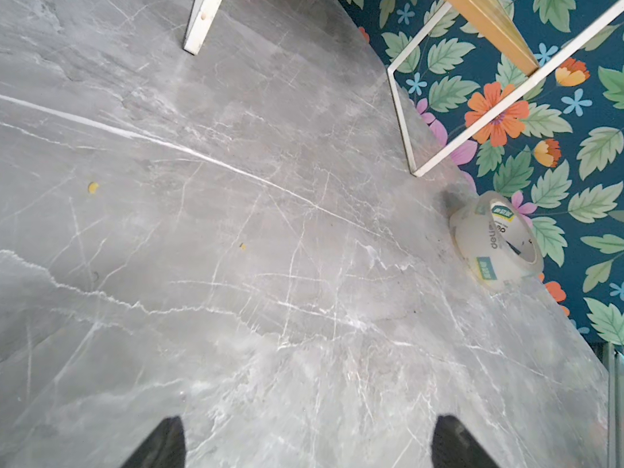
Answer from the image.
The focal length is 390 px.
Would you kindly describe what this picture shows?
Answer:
A grey veined surface holds a roll of clear tape and part of a white-edged frame beside a dark blue floral backdrop, with two dark gripper tips at the bottom edge.
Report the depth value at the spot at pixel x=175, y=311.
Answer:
Around 21.5 cm
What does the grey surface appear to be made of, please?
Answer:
Marble or a marble-look material
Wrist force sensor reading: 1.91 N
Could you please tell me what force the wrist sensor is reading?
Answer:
1.91 N
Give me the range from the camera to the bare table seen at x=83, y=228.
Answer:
Around 20.6 cm
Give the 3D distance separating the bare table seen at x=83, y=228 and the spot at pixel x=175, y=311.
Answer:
Around 6.4 cm
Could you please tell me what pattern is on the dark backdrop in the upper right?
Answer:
Flowers and leaves
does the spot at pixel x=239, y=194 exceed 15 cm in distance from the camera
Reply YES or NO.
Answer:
YES
